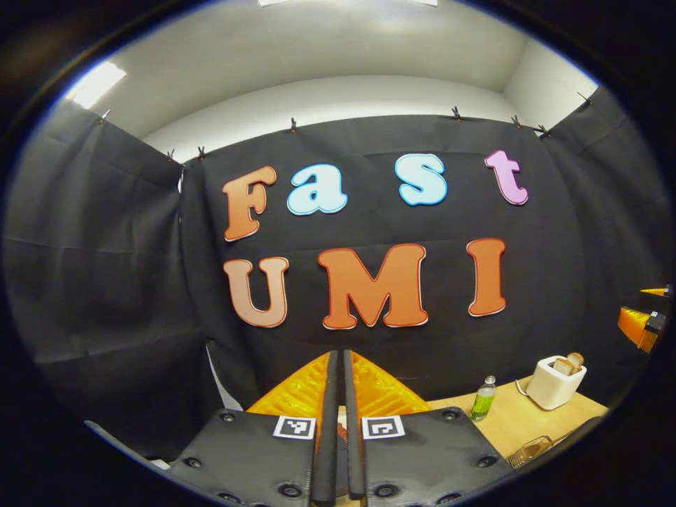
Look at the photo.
- How far is the spot at pixel (379, 286) from me, looking through this camera?
- 58.2 centimetres
- What depth does the camera see the spot at pixel (208, 328) at?
- 70.3 centimetres
- Find the depth of the spot at pixel (341, 151).
- 63.6 centimetres
- Estimate how far from the lens the spot at pixel (239, 273) is.
- 67.8 centimetres
- The spot at pixel (440, 153) from the spot at pixel (239, 273), distance?
- 76.2 centimetres
- How far away from the viewer does the spot at pixel (427, 246) sit?
- 56.4 centimetres
- What's the 3D distance the spot at pixel (341, 151) to the spot at pixel (239, 208)?
- 39.2 centimetres
- Checking: how far is the spot at pixel (239, 208) from my camera right now?
- 68.5 centimetres
